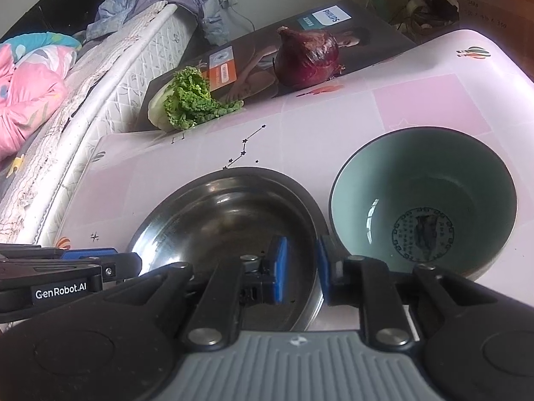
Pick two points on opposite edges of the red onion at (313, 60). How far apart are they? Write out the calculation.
Physical size ≈ 9.0 cm
Edge pixels: (276, 56), (338, 63)
Size in pixels = √((338 − 276)² + (63 − 56)²) = 62 px
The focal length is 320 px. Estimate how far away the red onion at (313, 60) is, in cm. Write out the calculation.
Depth = focal length × physical size / size in pixels = 320 × 9.0 / 62 = 46.5 cm
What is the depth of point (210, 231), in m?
0.242
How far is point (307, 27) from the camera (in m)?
0.642
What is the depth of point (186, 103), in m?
0.453
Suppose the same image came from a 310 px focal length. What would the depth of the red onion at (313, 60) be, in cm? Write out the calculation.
Depth = focal length × physical size / size in pixels = 310 × 9.0 / 62 = 45.0 cm
